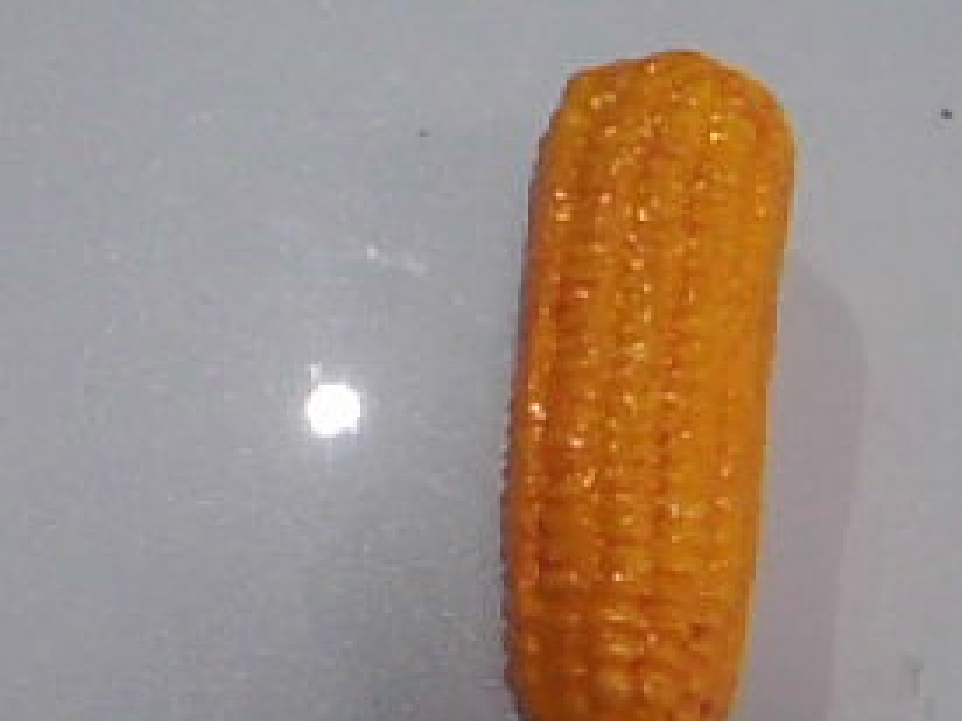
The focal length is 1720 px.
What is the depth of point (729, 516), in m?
0.266
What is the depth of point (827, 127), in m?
0.346
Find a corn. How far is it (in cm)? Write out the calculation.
Location: (666, 155)
Opposite edges: (512, 430), (763, 454)
Span in pixels = √((763 - 512)² + (454 - 430)²) = 252 px
Physical span ≈ 4.0 cm
Depth = focal length · physical span / span in pixels = 1720 · 4.0 / 252 = 27.3 cm
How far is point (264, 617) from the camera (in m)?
0.300
